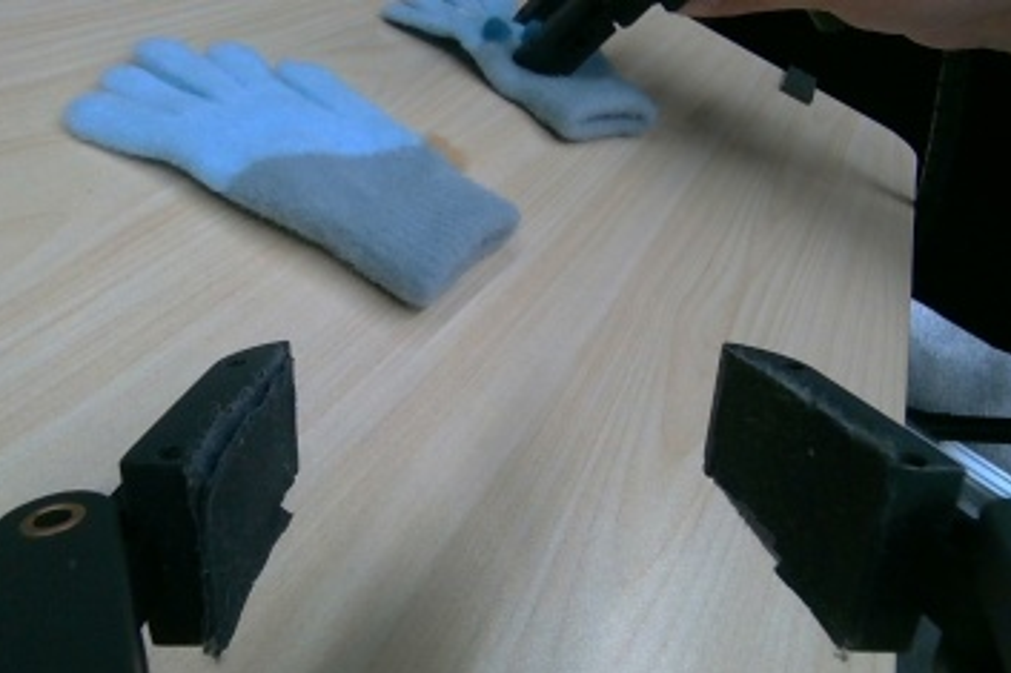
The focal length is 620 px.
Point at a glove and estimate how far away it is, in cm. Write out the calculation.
Position in the image: (290, 147)
Endpoints: (127, 66), (491, 249)
Apparent size = sqrt((491 - 127)^2 + (249 - 66)^2) = 407 px
Real size ≈ 13.2 cm
Depth = focal length * real size / apparent size = 620 * 13.2 / 407 = 20.1 cm
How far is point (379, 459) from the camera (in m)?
0.14
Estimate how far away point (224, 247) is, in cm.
17.0
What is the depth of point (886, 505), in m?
0.07
